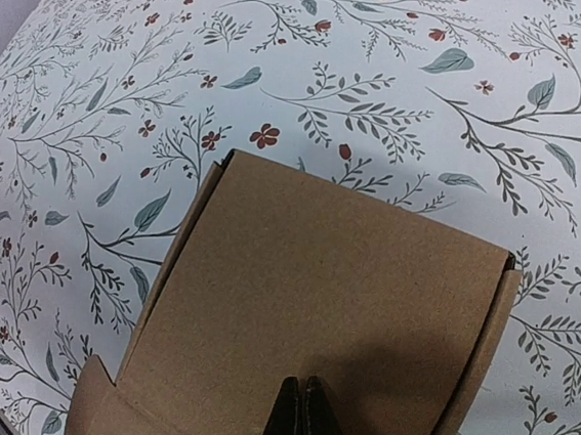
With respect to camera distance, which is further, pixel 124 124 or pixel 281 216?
pixel 124 124

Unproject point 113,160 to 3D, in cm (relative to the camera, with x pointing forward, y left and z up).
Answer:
(22.8, 12.8, 4.1)

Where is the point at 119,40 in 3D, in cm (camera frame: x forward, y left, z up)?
(28.2, 16.7, 17.1)

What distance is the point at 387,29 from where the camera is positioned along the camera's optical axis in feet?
0.66

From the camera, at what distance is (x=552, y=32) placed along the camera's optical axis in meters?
0.17

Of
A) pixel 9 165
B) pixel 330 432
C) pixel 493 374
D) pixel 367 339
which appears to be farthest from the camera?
pixel 9 165

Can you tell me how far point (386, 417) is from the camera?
3.46 inches

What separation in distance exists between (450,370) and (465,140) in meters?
0.12

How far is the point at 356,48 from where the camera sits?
202mm

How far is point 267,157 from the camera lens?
194 mm

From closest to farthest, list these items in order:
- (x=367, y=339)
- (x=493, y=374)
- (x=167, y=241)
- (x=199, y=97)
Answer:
(x=367, y=339) < (x=493, y=374) < (x=167, y=241) < (x=199, y=97)

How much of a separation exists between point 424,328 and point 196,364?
73 mm

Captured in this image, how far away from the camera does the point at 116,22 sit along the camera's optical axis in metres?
0.30

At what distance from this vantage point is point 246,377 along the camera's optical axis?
0.10m

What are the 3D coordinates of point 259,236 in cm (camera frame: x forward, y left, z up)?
(11.4, 1.0, -0.6)

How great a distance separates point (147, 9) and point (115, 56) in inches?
2.48

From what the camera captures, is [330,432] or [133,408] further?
[133,408]

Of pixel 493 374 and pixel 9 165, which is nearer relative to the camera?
pixel 493 374

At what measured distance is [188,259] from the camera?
0.12 meters

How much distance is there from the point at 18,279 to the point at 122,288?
126 millimetres

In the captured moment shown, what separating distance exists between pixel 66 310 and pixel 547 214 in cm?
29.8

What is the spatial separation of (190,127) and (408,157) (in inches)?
5.38

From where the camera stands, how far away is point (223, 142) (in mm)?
205
